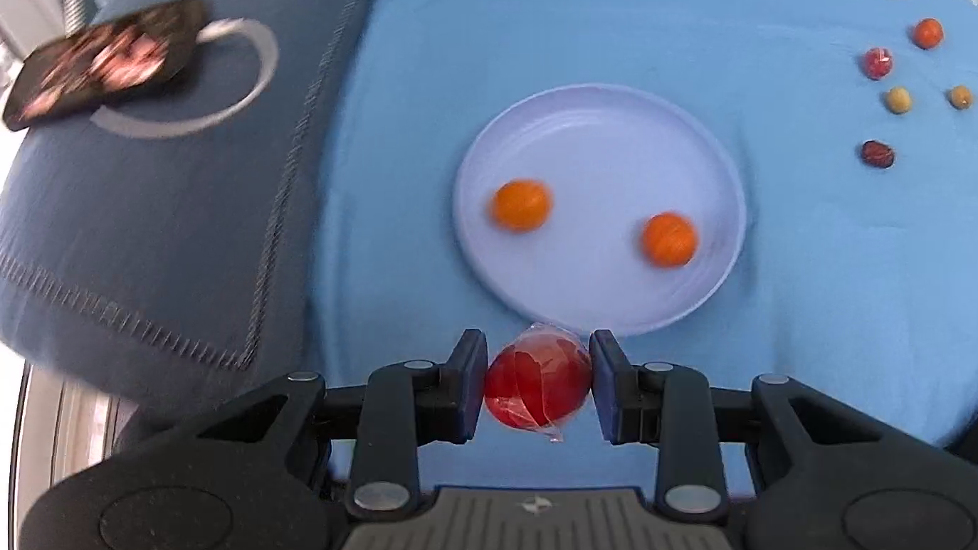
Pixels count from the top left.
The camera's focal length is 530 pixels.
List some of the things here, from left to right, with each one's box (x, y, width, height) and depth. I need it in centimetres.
white cable: [91, 19, 188, 120], 25.9 cm
light purple plate: [453, 85, 294, 251], 38.6 cm
orange ball: [490, 179, 62, 54], 34.2 cm
orange ball: [641, 212, 57, 56], 33.2 cm
dark red date: [861, 140, 34, 29], 38.5 cm
small red fruit: [862, 47, 31, 33], 43.0 cm
small yellow fruit: [884, 86, 29, 29], 41.2 cm
orange ball: [912, 18, 32, 32], 44.9 cm
small yellow fruit: [947, 85, 26, 25], 42.2 cm

